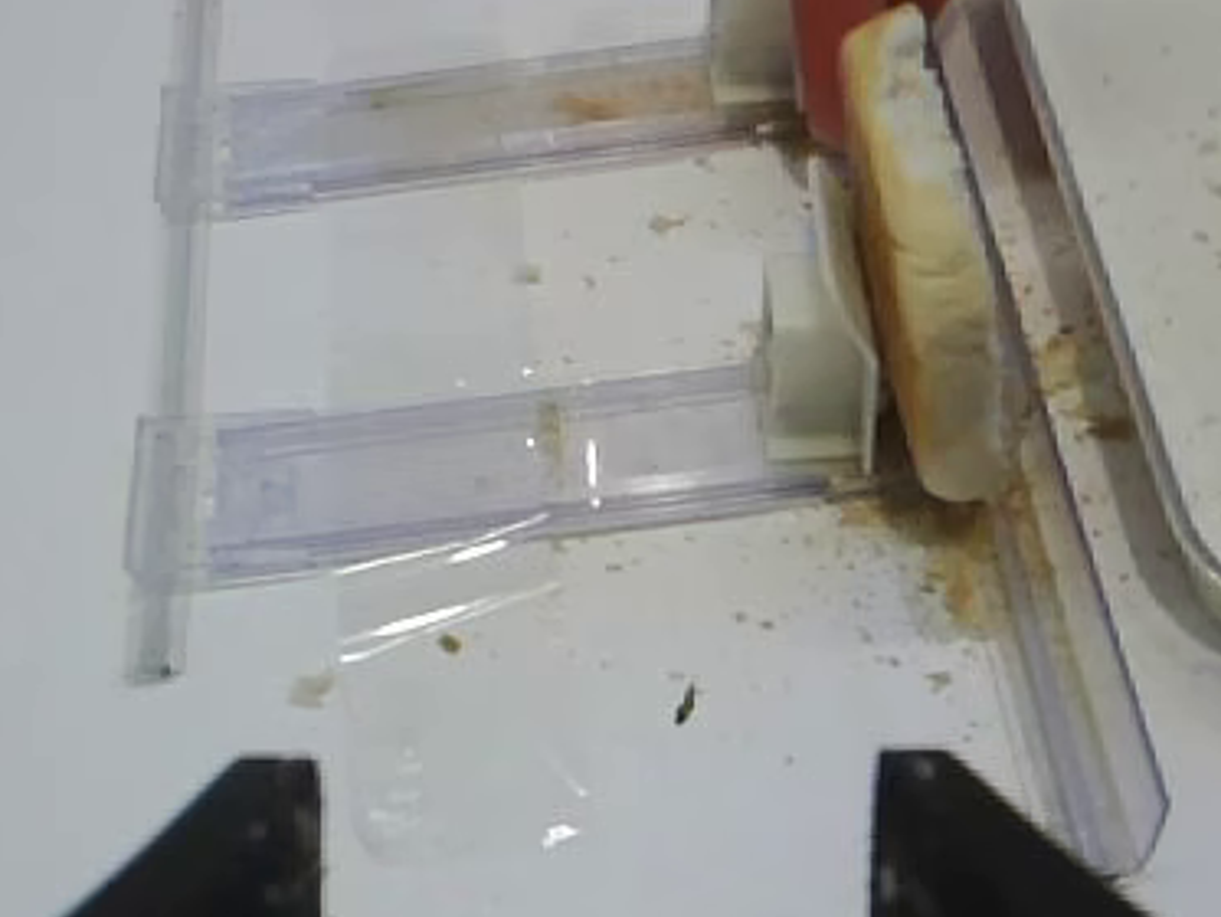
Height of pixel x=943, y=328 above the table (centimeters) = 7.1
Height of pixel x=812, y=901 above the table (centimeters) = 0.0
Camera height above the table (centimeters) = 27.5
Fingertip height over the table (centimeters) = 15.9
